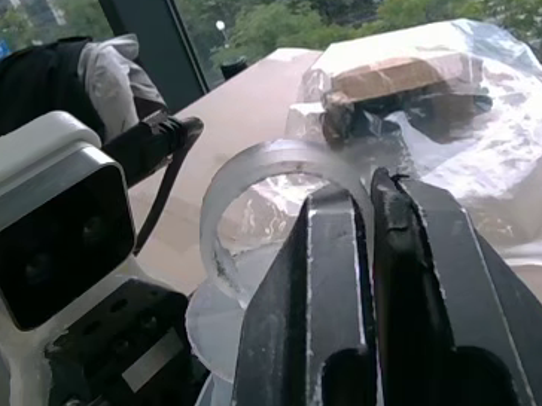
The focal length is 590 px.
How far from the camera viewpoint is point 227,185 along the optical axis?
0.11 m

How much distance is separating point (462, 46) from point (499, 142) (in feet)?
0.38

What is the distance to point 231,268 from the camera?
12.9 centimetres

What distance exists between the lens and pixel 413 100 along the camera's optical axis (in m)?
0.50

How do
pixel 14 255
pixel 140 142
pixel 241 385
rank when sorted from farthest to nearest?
pixel 140 142 → pixel 14 255 → pixel 241 385

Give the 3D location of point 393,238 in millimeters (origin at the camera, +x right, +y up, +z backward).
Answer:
(16, -5, -76)

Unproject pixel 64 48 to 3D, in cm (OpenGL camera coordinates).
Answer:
(-37.1, 28.0, -106.5)

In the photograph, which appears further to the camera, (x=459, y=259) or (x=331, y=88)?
(x=331, y=88)

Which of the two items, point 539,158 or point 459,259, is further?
point 539,158

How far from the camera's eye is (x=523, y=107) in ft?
1.43

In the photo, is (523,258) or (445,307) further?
(523,258)

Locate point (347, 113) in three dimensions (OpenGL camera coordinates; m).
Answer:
(0.067, 0.079, -0.514)

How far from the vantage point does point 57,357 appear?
168mm

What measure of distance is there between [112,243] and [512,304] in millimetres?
116

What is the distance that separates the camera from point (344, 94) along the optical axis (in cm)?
51.4

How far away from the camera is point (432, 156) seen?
0.45 m

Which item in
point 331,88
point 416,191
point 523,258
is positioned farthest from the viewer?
point 331,88

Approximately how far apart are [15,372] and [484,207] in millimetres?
322

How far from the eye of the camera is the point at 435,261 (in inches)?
2.76

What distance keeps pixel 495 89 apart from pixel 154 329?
378mm

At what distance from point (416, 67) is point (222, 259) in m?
0.41

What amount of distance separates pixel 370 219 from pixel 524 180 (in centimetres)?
35.1

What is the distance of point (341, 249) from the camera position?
0.240 ft
